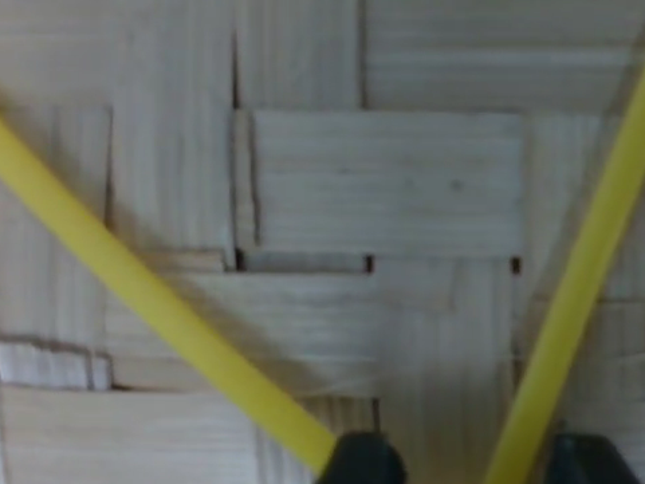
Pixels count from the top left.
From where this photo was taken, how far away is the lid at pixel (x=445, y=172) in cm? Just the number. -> 11.9
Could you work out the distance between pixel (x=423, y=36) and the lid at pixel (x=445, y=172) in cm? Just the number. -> 1.3
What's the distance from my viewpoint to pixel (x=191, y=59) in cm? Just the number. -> 12.3
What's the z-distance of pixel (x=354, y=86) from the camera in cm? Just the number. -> 12.0
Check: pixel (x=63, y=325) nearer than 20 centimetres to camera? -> yes
